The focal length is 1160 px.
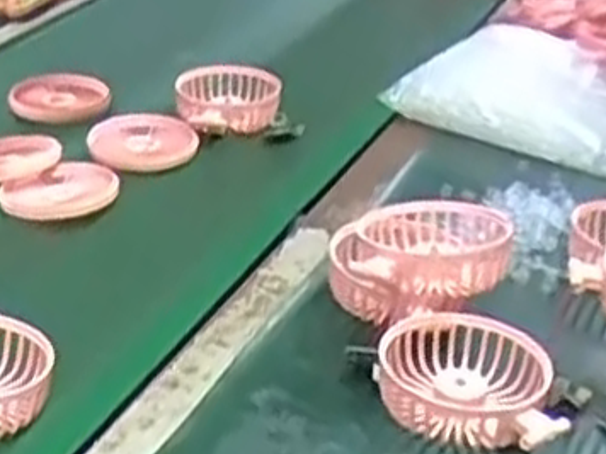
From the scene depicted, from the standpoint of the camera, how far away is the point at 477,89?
0.945m

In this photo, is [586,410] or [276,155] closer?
[586,410]

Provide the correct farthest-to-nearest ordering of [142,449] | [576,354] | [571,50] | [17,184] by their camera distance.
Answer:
[571,50]
[17,184]
[576,354]
[142,449]

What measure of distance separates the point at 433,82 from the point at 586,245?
251mm

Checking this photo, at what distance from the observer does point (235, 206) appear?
3.172 ft

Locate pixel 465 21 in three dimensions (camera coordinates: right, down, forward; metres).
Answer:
(0.187, -0.239, 1.373)

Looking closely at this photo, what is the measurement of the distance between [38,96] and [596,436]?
56.1cm

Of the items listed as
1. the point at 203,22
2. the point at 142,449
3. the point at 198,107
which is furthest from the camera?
the point at 203,22

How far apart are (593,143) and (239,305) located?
0.342m

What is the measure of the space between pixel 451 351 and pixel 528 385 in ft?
0.186

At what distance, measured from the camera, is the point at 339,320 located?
71.4 centimetres

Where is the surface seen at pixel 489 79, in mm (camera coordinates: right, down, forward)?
(148, -118, 948)

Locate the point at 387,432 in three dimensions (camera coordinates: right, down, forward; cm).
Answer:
(4.3, 10.7, 62.1)

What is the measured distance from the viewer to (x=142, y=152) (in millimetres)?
904

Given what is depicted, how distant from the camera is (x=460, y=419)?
0.609 meters

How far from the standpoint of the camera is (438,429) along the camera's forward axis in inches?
24.31

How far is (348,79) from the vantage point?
1507mm

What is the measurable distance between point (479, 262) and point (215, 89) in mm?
371

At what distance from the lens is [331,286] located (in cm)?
73.1

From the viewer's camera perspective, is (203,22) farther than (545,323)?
Yes

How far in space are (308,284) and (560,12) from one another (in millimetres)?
533

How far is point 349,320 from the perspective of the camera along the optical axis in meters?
0.713
